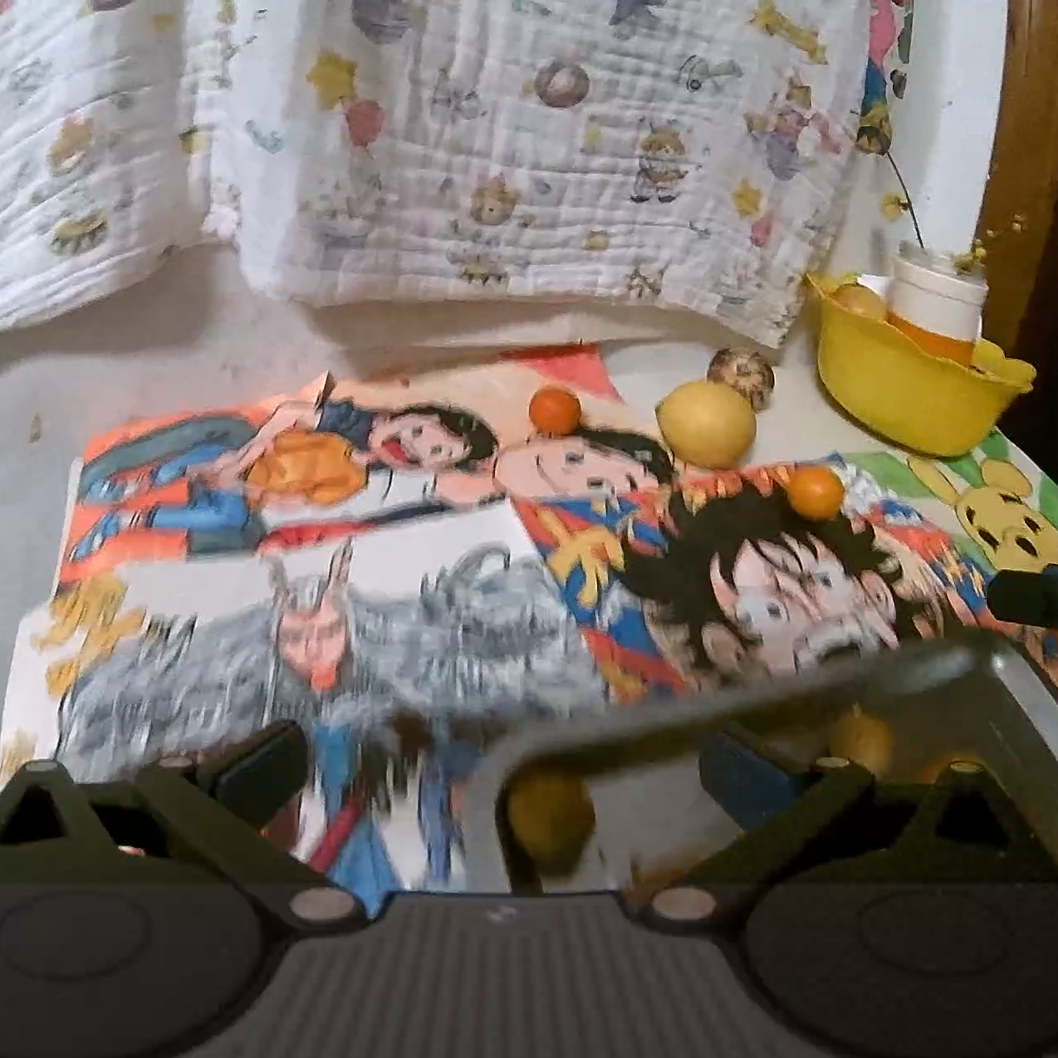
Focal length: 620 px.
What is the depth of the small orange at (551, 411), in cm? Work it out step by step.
Physical span ≈ 3.3 cm
Edge pixels: (528, 411), (580, 411)
Span in pixels = 580 - 528 = 52 px
Distance = focal length * physical span / span in pixels = 620 * 3.3 / 52 = 39.3 cm
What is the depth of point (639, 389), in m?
0.450
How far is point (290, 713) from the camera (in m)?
0.217
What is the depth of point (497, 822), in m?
0.186
